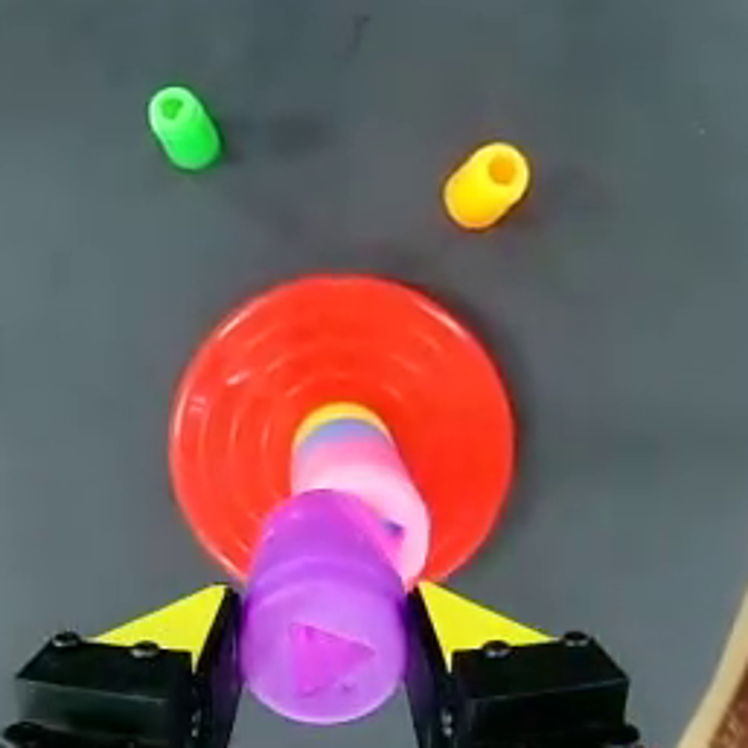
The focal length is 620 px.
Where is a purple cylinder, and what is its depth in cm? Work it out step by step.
Pixel: (324, 606)
Edge pixels: (245, 608), (403, 608)
Size in pixels = 403 - 245 = 158 px
Physical size ~ 3.2 cm
Depth = focal length * physical size / size in pixels = 620 * 3.2 / 158 = 12.6 cm
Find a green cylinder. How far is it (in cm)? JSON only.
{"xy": [187, 135], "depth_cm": 26.7}
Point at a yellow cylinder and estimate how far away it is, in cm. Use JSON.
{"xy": [484, 187], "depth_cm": 26.5}
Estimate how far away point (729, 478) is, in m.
0.316
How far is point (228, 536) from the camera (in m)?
0.295
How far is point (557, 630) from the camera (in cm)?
31.9
